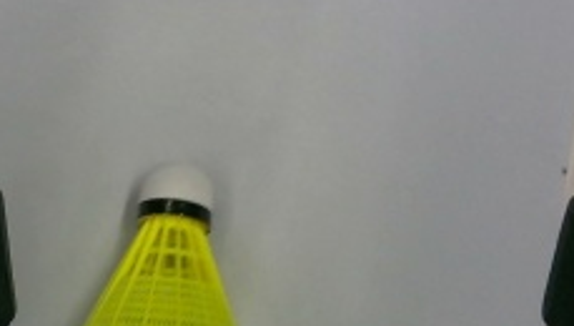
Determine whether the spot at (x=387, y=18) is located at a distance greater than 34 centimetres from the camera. No
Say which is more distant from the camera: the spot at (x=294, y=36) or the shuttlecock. The spot at (x=294, y=36)
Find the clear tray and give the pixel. The camera can't see the clear tray from here.
